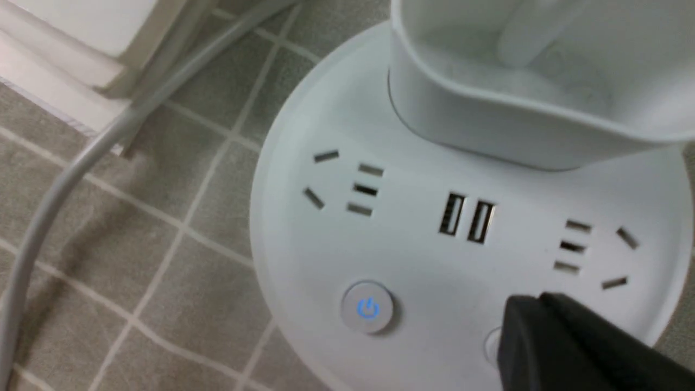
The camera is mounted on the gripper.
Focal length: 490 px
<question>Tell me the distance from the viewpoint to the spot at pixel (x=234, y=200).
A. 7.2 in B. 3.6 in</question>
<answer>A</answer>
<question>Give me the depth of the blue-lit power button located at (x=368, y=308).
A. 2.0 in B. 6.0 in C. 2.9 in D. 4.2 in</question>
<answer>B</answer>
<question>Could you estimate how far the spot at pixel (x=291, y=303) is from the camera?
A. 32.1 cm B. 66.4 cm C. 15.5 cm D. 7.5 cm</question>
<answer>C</answer>
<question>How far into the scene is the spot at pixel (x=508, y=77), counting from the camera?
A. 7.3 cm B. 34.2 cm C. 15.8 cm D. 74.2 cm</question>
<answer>C</answer>
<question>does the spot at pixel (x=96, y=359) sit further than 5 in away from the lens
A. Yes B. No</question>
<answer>A</answer>
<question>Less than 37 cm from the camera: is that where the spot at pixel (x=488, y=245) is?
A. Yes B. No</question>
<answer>A</answer>
